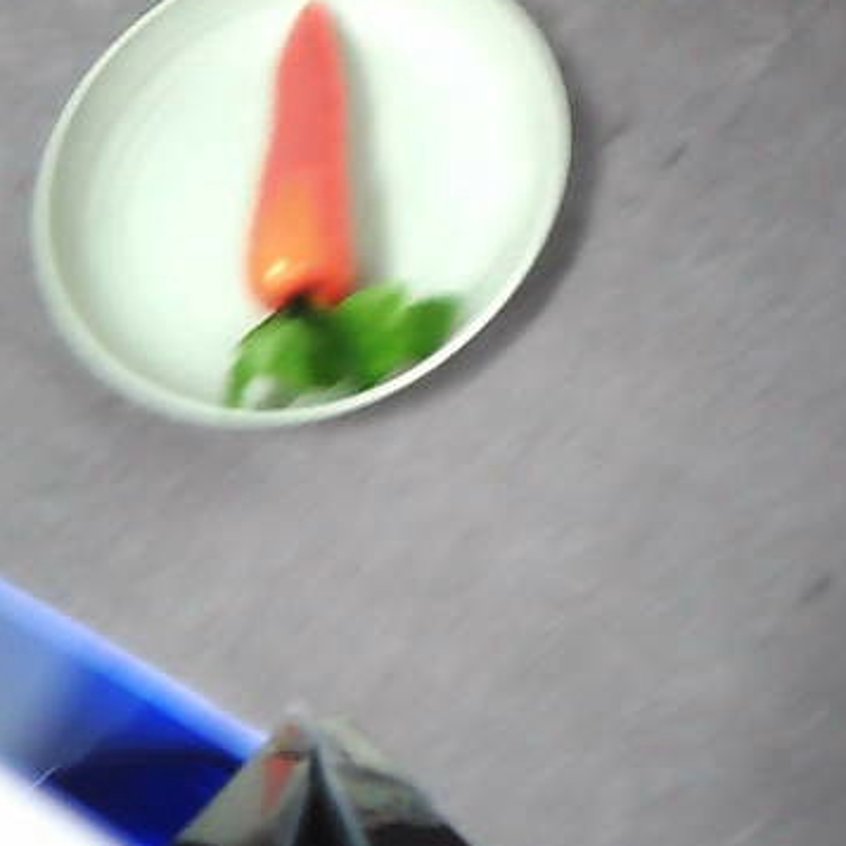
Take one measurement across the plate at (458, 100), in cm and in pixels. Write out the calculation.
Physical size ≈ 20.1 cm
Opposite edges: (34, 199), (560, 199)
Size in pixels = 560 - 34 = 526 px
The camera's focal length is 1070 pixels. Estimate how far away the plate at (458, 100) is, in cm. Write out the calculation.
Distance from the camera = focal length · physical size / size in pixels = 1070 · 20.1 / 526 = 40.9 cm
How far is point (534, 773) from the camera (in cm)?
34.0
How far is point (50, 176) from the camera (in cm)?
42.2
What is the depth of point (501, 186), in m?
0.392
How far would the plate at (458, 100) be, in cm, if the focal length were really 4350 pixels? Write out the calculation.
Distance from the camera = focal length · physical size / size in pixels = 4350 · 20.1 / 526 = 166.2 cm
